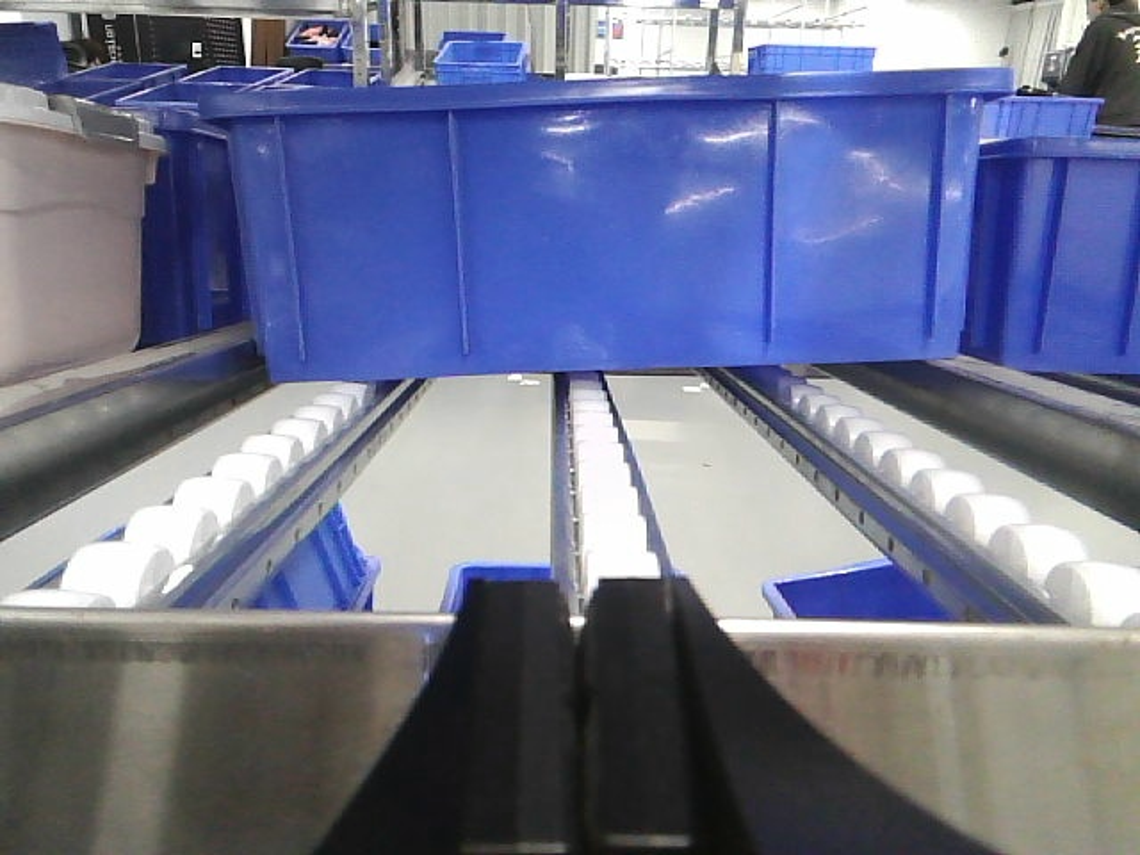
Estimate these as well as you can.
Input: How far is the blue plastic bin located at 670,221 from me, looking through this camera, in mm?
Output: ~531 mm.
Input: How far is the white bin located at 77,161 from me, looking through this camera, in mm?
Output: ~533 mm.
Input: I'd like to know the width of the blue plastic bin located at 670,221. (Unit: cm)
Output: ~17 cm.
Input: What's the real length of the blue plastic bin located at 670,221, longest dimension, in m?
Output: ~0.43 m.
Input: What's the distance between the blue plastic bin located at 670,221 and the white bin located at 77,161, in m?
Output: ~0.36 m.
